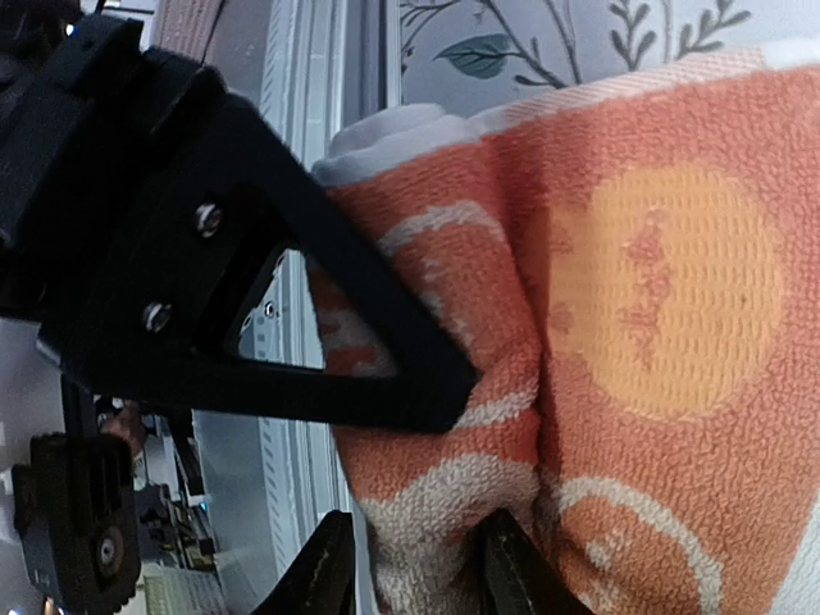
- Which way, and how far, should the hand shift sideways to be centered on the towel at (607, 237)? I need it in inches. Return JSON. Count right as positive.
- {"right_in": 1.5}
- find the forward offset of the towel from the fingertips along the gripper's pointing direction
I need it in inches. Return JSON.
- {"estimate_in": 0.6}
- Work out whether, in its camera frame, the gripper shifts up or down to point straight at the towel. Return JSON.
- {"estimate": "up"}
